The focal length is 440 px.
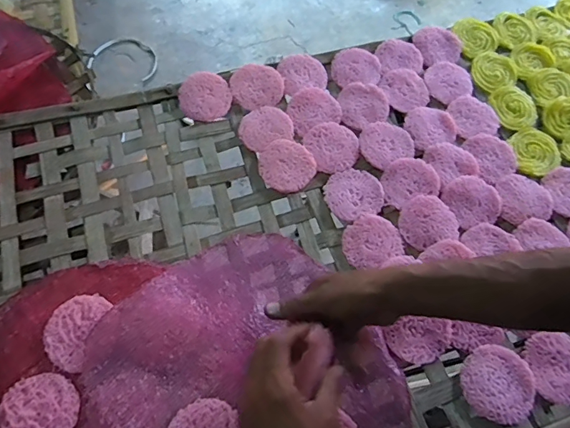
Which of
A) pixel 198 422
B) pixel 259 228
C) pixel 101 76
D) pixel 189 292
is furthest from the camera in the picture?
pixel 101 76

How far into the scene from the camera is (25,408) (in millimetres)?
465

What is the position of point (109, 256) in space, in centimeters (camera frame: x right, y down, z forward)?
(-21.5, 5.1, 55.7)

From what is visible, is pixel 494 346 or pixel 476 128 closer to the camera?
pixel 494 346

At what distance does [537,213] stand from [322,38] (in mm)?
1598

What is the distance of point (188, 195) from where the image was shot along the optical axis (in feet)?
1.965

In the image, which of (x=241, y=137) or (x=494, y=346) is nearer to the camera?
(x=494, y=346)

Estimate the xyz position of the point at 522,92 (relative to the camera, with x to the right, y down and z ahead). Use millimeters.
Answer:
(377, -192, 673)

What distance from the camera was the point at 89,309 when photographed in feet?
1.681

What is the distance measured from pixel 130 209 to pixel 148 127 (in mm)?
126

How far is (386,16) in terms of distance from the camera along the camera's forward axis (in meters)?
2.005

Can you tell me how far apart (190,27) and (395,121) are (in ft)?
5.330

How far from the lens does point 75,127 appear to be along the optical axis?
629 mm

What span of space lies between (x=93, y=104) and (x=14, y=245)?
21.8 cm

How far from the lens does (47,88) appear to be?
668mm

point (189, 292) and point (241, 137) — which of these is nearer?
point (189, 292)

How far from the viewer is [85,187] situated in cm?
59.7

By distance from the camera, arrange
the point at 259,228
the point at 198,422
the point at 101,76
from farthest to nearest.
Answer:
1. the point at 101,76
2. the point at 259,228
3. the point at 198,422

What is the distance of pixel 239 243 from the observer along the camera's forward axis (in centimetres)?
57.4

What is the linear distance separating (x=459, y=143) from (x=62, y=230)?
1.815 ft

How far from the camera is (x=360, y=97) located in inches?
25.60

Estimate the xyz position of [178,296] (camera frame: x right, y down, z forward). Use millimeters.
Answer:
(-122, 94, 523)

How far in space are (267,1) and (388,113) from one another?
5.484 feet
